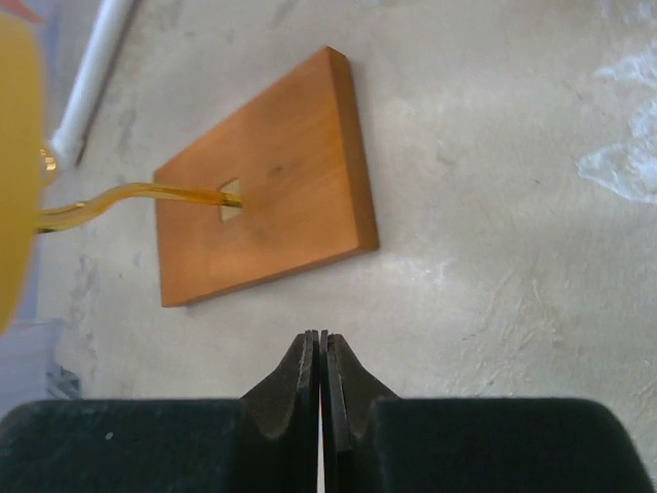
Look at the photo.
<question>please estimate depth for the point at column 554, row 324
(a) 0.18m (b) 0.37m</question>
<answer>a</answer>
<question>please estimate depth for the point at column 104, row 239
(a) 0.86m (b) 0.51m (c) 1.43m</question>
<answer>b</answer>
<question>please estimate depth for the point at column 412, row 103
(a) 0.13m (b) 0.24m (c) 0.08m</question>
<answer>b</answer>
